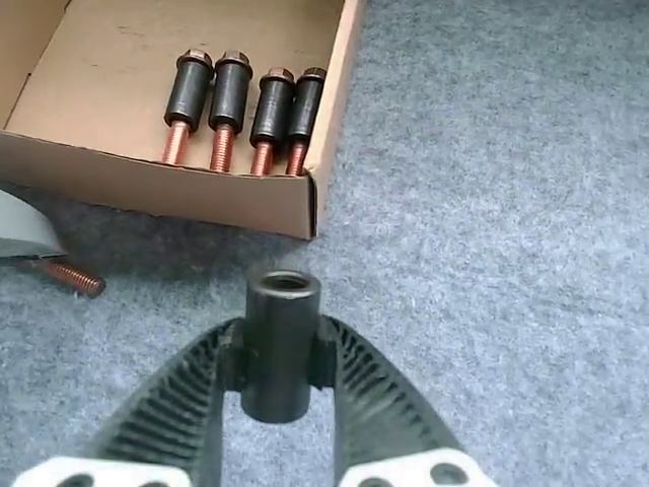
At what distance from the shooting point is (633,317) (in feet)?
0.700

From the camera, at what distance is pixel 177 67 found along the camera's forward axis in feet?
0.817

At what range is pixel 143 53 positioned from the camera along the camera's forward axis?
0.269 m

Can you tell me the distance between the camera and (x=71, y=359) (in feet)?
0.675

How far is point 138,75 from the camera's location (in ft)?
0.860

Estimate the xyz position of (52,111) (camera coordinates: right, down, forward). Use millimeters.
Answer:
(-146, -69, 255)

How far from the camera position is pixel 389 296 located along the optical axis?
0.712ft

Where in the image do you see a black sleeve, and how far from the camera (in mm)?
(281, 339), 117 mm

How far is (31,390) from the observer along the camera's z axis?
0.660ft

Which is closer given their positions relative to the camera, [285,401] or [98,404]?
[285,401]

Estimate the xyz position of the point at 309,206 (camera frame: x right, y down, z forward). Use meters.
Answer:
(-0.003, -0.012, 0.192)

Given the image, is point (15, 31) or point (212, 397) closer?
point (212, 397)

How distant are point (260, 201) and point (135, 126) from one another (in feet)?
0.340

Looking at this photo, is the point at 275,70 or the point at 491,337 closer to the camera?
the point at 491,337

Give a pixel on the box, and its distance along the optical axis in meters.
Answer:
[243,208], 0.201 meters

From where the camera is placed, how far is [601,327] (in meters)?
0.212

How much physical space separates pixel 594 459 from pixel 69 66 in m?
0.330

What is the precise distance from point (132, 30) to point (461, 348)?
256 mm
